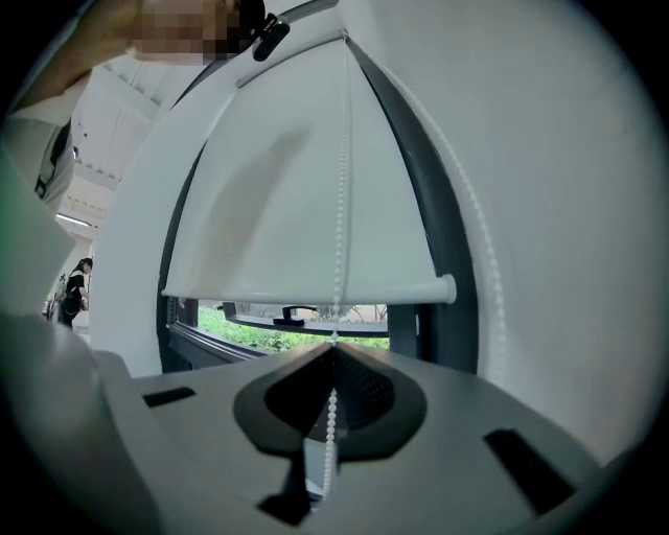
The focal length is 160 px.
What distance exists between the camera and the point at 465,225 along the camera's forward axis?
122mm

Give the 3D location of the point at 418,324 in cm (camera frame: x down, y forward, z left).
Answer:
(6.6, 15.5, -9.2)

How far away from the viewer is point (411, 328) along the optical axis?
0.508 feet

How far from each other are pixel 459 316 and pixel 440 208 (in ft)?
0.34

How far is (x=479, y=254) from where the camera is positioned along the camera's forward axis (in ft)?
0.35

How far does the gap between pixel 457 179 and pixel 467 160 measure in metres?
0.03

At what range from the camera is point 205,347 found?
10.61 inches

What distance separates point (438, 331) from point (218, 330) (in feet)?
3.23

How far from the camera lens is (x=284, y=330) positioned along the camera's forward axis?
19.30 inches

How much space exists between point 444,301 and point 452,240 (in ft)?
0.18

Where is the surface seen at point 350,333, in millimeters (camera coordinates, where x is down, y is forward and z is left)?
(195, 418, -45)

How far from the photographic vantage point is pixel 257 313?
55.7cm

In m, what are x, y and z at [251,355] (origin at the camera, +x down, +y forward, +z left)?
(0.156, 0.229, 0.142)

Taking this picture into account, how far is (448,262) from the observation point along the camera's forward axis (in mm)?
125

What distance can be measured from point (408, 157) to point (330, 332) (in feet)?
1.46

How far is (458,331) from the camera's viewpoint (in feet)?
0.36

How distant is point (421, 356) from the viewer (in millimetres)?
148
